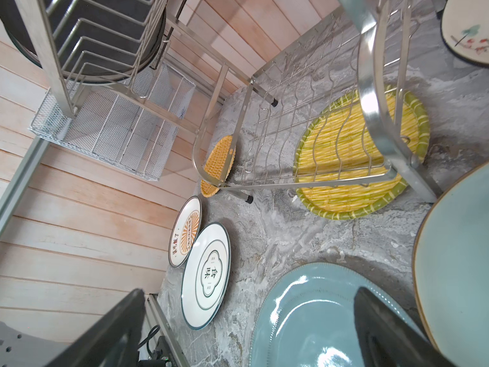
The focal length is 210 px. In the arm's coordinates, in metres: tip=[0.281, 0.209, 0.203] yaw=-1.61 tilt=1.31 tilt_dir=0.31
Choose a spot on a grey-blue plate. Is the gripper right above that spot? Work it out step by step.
Grey-blue plate: pixel (305, 335)
Going straight down, the gripper lands at: (414, 329)
Offset right in the image ≈ -0.114 m
Offset up in the image ≈ 0.002 m
Image right, in the arm's axes = (cos(yaw), sin(yaw)) = (cos(-1.61), sin(-1.61)) = (-0.039, -0.999)
Image up, in the arm's axes = (-sin(yaw), cos(yaw)) = (0.999, -0.039)
Move = offset right × image right + offset up × image up = -0.114 × (-0.039, -0.999) + 0.002 × (0.999, -0.039) = (0.006, 0.114) m
Target = tip + move = (0.281, 0.209) + (0.006, 0.114) = (0.287, 0.323) m
Distance to move = √(0.006² + 0.114²) = 0.114 m
Lined up (within 0.02 m)? 0.114 ≥ 0.02, so no
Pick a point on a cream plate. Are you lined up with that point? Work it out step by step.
Cream plate: pixel (206, 270)
Going straight down, the gripper lands at: (414, 329)
Offset right in the image ≈ -0.365 m
Offset up in the image ≈ 0.131 m
Image right, in the arm's axes = (cos(yaw), sin(yaw)) = (cos(-1.61), sin(-1.61)) = (-0.039, -0.999)
Image up, in the arm's axes = (-sin(yaw), cos(yaw)) = (0.999, -0.039)
Move = offset right × image right + offset up × image up = -0.365 × (-0.039, -0.999) + 0.131 × (0.999, -0.039) = (0.145, 0.360) m
Target = tip + move = (0.281, 0.209) + (0.145, 0.360) = (0.426, 0.569) m
Distance to move = √(0.145² + 0.360²) = 0.388 m
Lined up (within 0.02 m)? 0.388 ≥ 0.02, so no
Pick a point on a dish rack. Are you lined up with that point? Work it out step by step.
Dish rack: pixel (349, 56)
Going straight down, the gripper lands at: (414, 329)
Offset right in the image ≈ 0.064 m (measured in the arm's xy plane; from this camera angle, the point appears left of the landing spot)
Offset up in the image ≈ 0.368 m
Image right, in the arm's axes = (cos(yaw), sin(yaw)) = (cos(-1.61), sin(-1.61)) = (-0.039, -0.999)
Image up, in the arm's axes = (-sin(yaw), cos(yaw)) = (0.999, -0.039)
Move = offset right × image right + offset up × image up = 0.064 × (-0.039, -0.999) + 0.368 × (0.999, -0.039) = (0.365, -0.078) m
Target = tip + move = (0.281, 0.209) + (0.365, -0.078) = (0.646, 0.131) m
Distance to move = √(0.365² + (-0.078)²) = 0.373 m
Lined up (within 0.02 m)? 0.373 ≥ 0.02, so no
